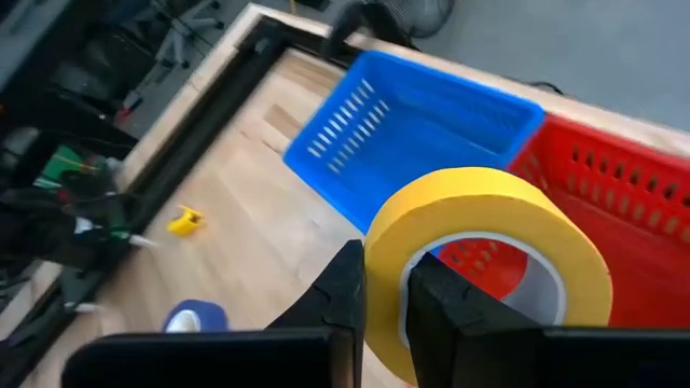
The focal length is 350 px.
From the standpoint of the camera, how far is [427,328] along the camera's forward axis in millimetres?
73

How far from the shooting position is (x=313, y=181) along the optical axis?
0.25 metres

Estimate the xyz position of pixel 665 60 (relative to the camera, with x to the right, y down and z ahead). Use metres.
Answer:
(0.927, -0.393, 1.013)

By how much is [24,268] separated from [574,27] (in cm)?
157.2

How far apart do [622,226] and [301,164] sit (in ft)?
0.70

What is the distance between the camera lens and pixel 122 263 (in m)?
0.45

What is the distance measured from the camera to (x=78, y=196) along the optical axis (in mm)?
441

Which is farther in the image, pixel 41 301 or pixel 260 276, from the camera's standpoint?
pixel 41 301

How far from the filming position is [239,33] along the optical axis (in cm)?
54.2

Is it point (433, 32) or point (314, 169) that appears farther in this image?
point (433, 32)

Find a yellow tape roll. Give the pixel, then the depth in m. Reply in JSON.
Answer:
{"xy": [486, 268], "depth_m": 0.214}

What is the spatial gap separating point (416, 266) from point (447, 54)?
5.079 ft

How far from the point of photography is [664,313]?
6.67 inches

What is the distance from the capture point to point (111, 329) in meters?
0.40

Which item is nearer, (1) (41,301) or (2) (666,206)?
(2) (666,206)

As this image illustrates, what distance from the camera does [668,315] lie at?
16.8 cm

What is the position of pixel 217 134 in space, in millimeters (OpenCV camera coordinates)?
(-176, -78, 453)

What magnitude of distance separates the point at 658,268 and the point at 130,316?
47.3 centimetres
